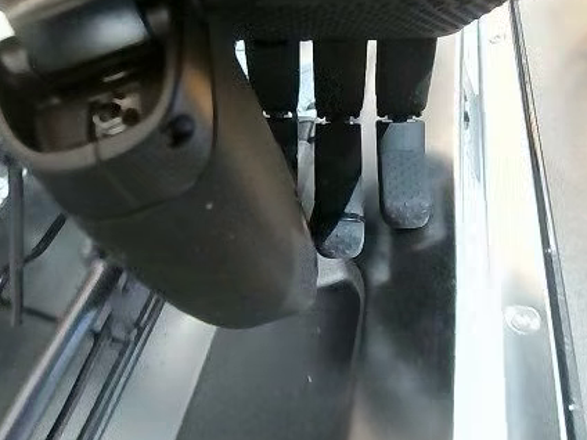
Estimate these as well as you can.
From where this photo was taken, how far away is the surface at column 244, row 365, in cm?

The camera is 14.0cm from the surface at column 244, row 365.

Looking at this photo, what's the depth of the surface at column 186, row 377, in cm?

About 13.8cm.

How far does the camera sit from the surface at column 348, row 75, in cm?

That's 12.4cm.

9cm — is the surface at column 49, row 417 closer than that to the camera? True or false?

False.

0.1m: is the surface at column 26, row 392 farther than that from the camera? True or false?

False.

